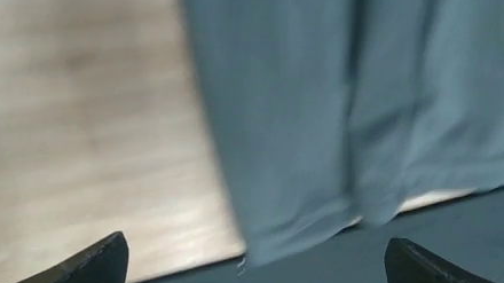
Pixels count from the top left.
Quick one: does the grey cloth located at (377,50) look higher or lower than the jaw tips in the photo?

Higher

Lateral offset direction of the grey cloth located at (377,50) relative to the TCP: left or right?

Right

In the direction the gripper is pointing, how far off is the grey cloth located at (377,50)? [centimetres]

7.8 centimeters

